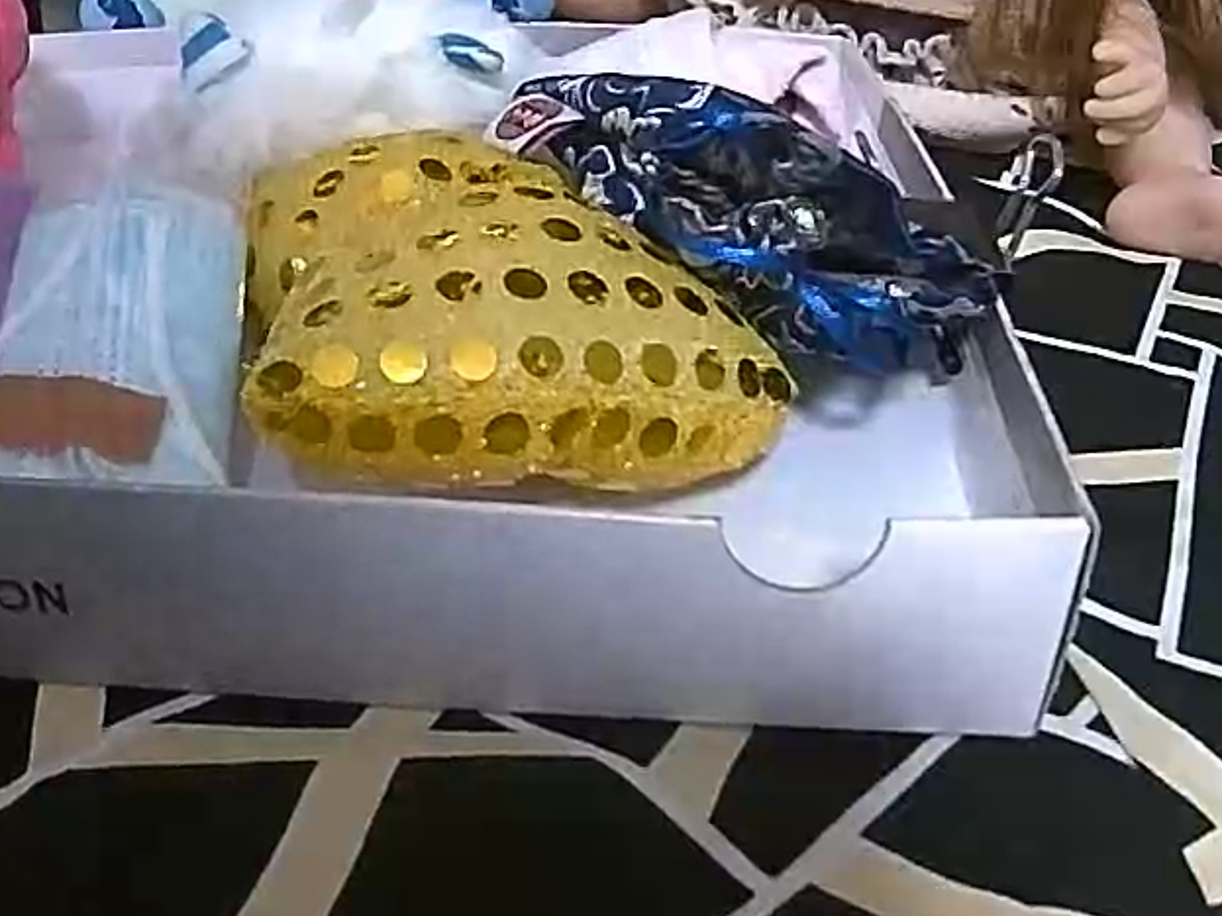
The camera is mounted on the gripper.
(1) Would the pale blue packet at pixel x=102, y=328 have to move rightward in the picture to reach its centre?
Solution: Yes.
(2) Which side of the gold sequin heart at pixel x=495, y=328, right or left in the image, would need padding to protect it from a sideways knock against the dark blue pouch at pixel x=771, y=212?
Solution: Right.
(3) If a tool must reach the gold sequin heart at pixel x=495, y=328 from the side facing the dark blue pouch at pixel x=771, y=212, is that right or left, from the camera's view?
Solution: Right.
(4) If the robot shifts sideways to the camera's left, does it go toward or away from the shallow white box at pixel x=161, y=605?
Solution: Toward.
